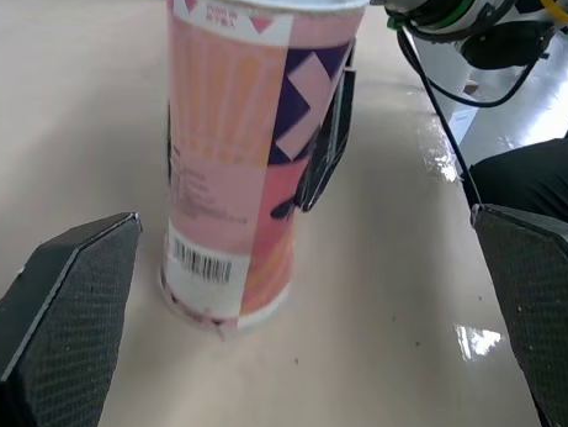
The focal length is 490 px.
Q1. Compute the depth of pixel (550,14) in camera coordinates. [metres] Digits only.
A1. 0.359

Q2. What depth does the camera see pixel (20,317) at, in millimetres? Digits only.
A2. 63

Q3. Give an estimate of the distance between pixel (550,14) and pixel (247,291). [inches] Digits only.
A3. 12.8

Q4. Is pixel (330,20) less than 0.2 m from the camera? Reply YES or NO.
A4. YES

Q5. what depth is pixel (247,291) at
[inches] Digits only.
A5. 8.0

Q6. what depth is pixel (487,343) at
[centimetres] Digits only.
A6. 23.6

